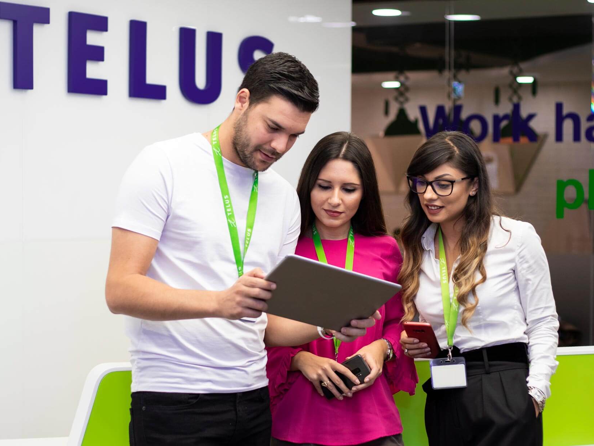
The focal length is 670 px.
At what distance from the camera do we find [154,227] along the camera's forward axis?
178cm

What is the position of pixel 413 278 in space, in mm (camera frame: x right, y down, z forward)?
(421, 199, 2423)

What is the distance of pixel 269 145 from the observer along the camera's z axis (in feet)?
6.44

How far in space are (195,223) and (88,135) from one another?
231 cm

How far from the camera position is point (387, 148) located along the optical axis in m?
6.78

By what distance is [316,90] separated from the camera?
2044 millimetres

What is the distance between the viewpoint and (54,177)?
12.5ft

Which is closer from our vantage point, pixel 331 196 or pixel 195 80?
pixel 331 196

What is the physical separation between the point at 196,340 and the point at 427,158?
110cm

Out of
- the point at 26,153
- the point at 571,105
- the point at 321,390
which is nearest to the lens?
the point at 321,390

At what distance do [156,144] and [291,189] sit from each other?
0.49 meters

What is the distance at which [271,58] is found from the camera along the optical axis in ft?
6.59

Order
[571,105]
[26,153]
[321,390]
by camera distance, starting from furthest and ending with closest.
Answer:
[571,105]
[26,153]
[321,390]

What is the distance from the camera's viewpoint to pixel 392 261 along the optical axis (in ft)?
8.16

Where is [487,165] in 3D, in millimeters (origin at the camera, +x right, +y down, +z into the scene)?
(1886, -565, 6636)

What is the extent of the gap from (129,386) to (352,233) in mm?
1034

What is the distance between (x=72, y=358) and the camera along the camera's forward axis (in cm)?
396

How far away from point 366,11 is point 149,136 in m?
3.49

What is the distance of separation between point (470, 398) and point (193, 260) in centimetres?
110

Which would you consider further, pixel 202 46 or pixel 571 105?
pixel 571 105

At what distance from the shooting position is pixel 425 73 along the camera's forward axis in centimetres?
667

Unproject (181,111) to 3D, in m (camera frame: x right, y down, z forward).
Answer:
(-0.73, -0.71, 4.20)

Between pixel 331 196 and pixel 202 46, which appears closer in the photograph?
pixel 331 196
